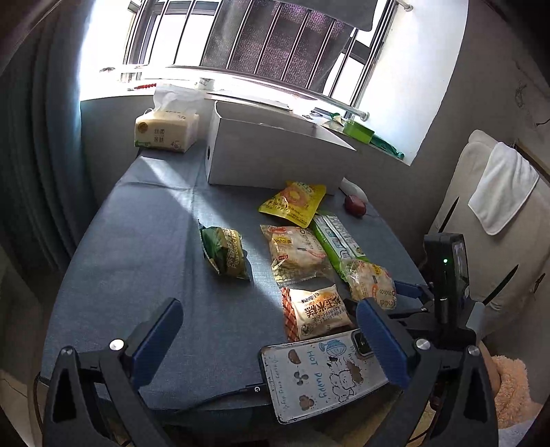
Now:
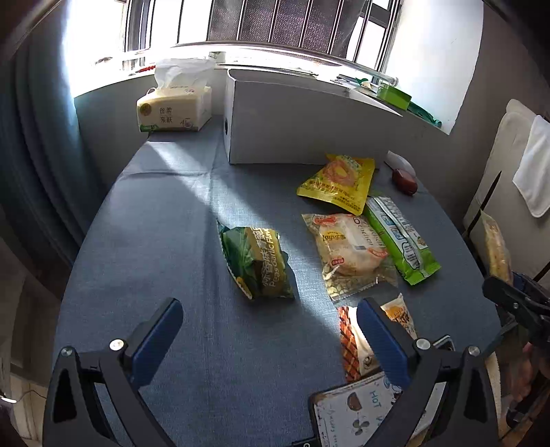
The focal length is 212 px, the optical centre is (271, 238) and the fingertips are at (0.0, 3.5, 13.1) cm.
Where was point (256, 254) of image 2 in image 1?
[224, 244]
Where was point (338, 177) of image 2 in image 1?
[292, 199]
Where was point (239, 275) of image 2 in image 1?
[211, 257]
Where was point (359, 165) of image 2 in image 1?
[312, 190]
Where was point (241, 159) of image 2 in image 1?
[218, 180]
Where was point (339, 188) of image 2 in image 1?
[292, 207]
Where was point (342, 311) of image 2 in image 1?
[284, 290]
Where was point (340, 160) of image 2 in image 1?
[295, 185]
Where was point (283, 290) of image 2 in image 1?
[242, 272]
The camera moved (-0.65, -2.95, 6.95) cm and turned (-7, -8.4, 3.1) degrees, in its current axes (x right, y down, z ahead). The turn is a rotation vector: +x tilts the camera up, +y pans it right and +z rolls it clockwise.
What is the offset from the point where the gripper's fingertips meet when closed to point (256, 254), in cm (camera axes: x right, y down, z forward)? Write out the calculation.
In image 1: (224, 244)
Lens distortion: small
With the camera's turn undone = (224, 244) rotated by (7, 8.4, -3.1) degrees = (255, 220)
Disparity in y = 220 - 254 = -34 px
Pixels from centre = 220 - 238 = -18 px
Depth = (focal length * move down - pixels from centre * move ahead) / disparity = (212 * (-2.95) - (-18) * 6.95) / (-34) = (-625.4 - (-125.1)) / (-34) = -500.3 / (-34) = 14.7 cm
Right of the camera = (x - centre x) * depth / focal length = (256 - 271) * 14.7 / 212 = -1.0 cm
Down from the camera = (y - centre y) * depth / focal length = (254 - 238) * 14.7 / 212 = 1.1 cm
Offset = (right, down, depth) - fingertips = (-1.0, 1.1, 14.7) - (0.0, 3.5, 13.1) = (-1.0, -2.4, 1.6) cm
Is that point where the fingertips would close? no
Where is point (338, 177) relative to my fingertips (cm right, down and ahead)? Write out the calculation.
In image 1: (292, 199)
Lens distortion: too large to triangulate
Depth ≈ 24.1 cm
Right of the camera ≈ 8.1 cm
Down from the camera ≈ -7.3 cm
Offset = (right, down, depth) - fingertips = (8.1, -7.3, 24.1) - (0.0, 3.5, 13.1) = (8.1, -10.8, 11.0) cm
Is that point where the fingertips would close? no
